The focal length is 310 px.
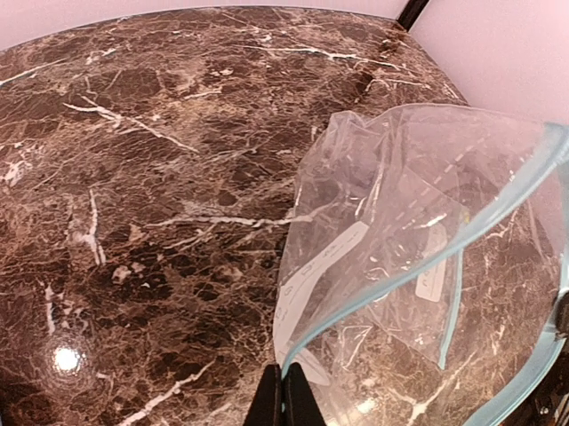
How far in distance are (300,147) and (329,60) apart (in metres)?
0.183

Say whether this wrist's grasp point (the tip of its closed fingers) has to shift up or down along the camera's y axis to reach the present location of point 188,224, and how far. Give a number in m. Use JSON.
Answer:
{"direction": "up", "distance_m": 0.046}

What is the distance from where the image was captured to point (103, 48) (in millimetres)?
309

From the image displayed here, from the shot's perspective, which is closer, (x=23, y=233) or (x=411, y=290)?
(x=23, y=233)

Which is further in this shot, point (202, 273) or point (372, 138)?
point (372, 138)

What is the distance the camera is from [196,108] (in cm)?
30.2

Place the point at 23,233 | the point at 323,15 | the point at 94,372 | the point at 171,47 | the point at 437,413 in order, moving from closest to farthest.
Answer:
1. the point at 94,372
2. the point at 23,233
3. the point at 437,413
4. the point at 171,47
5. the point at 323,15

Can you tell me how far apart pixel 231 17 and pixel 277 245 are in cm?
35.9

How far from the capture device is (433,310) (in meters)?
0.275

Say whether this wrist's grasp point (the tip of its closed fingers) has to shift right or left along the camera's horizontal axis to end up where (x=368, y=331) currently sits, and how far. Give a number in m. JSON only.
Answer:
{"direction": "right", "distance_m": 0.078}

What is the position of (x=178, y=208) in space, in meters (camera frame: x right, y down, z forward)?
(-0.084, -0.005, 0.252)

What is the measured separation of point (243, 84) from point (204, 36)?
4.33 inches

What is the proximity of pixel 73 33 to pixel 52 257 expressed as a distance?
12.85 inches

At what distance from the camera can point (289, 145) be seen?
1.022 ft

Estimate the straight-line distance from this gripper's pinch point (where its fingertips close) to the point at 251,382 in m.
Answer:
0.139

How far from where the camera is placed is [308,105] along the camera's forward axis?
34.6cm

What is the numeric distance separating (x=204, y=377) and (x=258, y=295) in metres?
0.079

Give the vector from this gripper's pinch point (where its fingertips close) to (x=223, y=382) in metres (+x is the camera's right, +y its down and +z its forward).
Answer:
(-0.042, 0.073, 0.110)

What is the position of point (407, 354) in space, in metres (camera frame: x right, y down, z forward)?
(0.122, 0.132, 0.247)

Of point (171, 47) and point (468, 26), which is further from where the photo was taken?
point (468, 26)

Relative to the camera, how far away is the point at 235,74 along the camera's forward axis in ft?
1.109

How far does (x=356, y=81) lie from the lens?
39.6cm

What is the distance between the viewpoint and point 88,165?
24.4 centimetres

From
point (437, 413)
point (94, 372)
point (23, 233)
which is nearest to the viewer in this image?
point (94, 372)

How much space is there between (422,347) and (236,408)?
183mm

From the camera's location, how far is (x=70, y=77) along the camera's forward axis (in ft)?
0.915

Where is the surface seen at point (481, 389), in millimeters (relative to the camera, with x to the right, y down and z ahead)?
(228, 195, 247)
